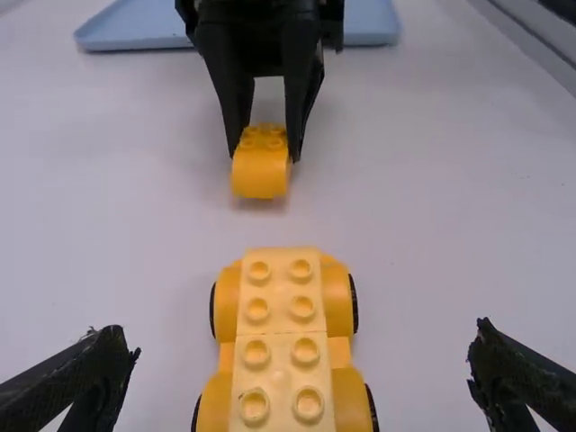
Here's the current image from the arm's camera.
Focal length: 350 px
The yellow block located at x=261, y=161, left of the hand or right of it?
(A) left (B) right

A

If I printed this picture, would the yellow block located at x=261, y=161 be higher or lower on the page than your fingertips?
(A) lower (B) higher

B

